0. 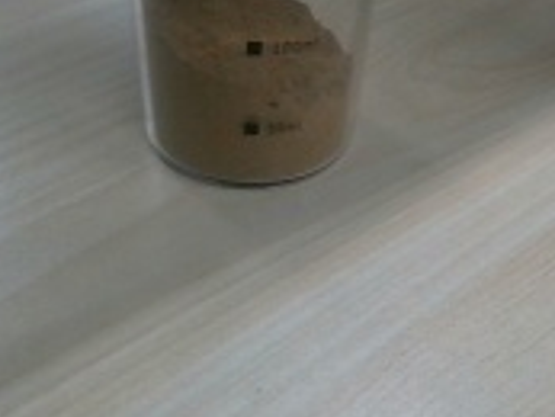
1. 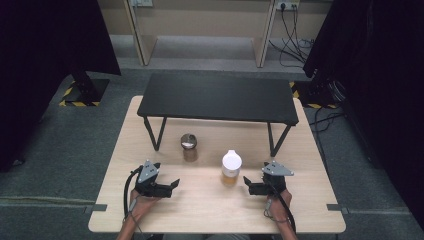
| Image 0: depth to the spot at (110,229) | 6.9 inches |
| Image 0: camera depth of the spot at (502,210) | 7.5 inches |
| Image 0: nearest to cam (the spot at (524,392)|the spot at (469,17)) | the spot at (524,392) |
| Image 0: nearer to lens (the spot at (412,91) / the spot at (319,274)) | the spot at (319,274) |
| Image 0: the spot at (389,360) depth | 5.9 inches |
